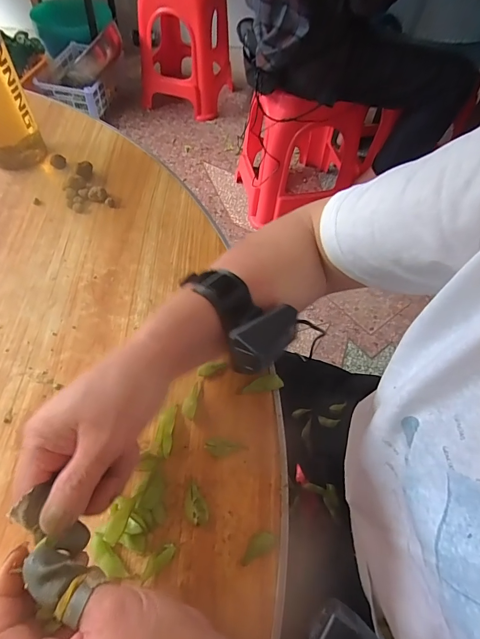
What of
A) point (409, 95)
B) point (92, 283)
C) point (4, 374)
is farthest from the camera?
point (409, 95)

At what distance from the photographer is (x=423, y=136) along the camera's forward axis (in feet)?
4.015

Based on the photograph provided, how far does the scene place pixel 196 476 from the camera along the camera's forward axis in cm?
29.6

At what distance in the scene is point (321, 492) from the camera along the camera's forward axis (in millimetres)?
502

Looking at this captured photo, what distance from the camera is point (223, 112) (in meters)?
1.854

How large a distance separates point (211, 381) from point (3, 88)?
39.3cm

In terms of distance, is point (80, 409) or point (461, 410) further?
point (461, 410)

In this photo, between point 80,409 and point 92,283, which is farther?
point 92,283

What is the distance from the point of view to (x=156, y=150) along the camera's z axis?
1.683 m

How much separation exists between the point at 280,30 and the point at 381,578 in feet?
3.891

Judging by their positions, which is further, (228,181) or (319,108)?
(228,181)

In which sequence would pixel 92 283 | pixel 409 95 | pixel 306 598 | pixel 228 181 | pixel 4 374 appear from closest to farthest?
pixel 4 374
pixel 92 283
pixel 306 598
pixel 409 95
pixel 228 181

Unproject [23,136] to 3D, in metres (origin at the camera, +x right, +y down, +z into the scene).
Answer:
(-0.264, -0.222, 0.467)

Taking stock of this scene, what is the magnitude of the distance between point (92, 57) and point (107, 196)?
1523 millimetres

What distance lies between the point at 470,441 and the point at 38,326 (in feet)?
1.197

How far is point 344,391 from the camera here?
55.6 centimetres

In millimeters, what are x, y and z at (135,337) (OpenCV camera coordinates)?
(-72, 13, 258)

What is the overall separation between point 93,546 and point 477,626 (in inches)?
9.49

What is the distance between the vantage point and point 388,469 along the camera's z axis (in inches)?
11.99

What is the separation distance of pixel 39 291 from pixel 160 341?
20.4 centimetres

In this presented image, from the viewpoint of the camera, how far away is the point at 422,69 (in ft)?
3.344

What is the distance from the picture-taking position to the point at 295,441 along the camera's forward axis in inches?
21.76

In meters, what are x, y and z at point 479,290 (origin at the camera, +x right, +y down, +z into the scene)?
(0.141, -0.017, 0.233)
